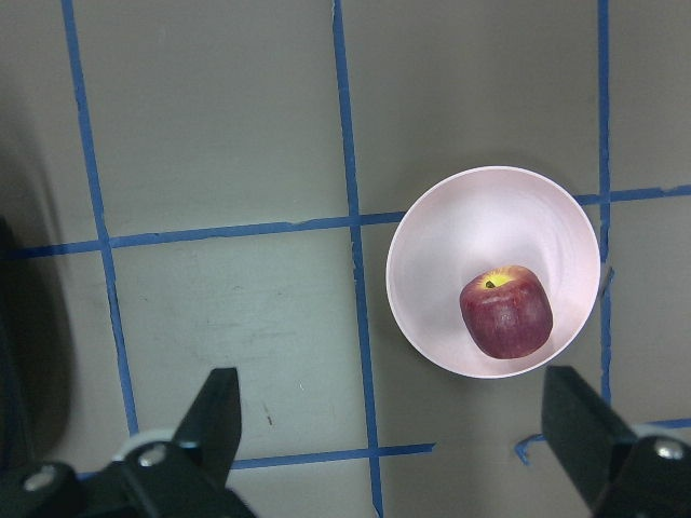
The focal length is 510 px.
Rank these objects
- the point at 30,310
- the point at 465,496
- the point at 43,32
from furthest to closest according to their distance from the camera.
the point at 465,496
the point at 30,310
the point at 43,32

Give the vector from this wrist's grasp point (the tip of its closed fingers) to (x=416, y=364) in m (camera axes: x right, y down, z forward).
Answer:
(0.050, 0.068, 0.342)

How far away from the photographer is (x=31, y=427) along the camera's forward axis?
502mm

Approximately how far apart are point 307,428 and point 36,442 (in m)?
0.27

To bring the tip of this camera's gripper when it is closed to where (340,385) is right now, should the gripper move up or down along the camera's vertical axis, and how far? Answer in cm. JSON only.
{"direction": "down", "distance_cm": 9.0}

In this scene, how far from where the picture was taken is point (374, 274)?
48.7cm

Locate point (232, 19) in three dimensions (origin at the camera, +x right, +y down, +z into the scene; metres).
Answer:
(-0.108, -0.211, 0.450)

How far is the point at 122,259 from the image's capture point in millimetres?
480

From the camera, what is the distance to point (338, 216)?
47.8cm

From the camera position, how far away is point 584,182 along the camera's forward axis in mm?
477

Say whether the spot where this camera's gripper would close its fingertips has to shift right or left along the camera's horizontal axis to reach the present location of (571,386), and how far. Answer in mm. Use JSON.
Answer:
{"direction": "right", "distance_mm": 44}

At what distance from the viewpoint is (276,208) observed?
47.6 centimetres

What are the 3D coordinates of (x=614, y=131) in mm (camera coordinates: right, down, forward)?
(243, -118, 470)

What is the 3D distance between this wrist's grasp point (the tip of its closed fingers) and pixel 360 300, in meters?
0.33

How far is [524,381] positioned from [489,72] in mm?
300

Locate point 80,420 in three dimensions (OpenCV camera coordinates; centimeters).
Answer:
(-27.3, 16.3, 50.3)

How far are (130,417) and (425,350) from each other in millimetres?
301

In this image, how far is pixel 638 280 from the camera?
492 millimetres

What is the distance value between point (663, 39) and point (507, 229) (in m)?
0.22

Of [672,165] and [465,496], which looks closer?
[672,165]

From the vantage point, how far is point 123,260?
18.92 inches

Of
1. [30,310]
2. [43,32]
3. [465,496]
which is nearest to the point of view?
[43,32]

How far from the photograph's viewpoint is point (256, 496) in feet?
1.70

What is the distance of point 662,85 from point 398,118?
0.25 meters

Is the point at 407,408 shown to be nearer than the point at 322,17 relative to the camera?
No

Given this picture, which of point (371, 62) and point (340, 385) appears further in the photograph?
point (340, 385)

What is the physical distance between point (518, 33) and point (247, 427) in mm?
456
